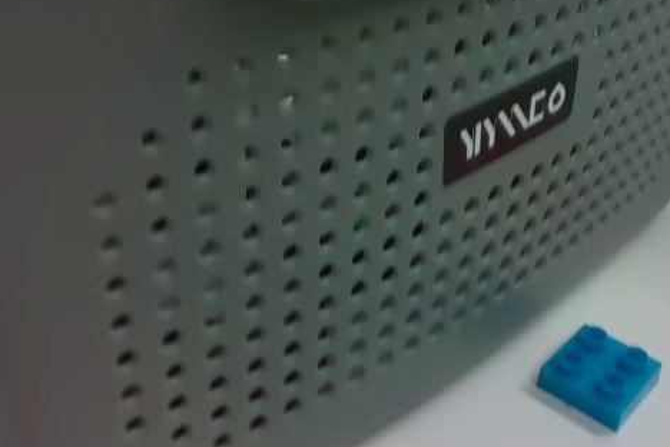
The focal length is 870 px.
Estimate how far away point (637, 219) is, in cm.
36.3
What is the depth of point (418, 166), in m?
0.225
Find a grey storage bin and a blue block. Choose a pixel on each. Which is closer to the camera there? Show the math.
Grey storage bin: pixel (285, 201), depth ~ 19.6 cm
Blue block: pixel (599, 376), depth ~ 29.8 cm
Compare the depths: 19.6 < 29.8
Closer to the camera: grey storage bin
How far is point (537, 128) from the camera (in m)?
0.257
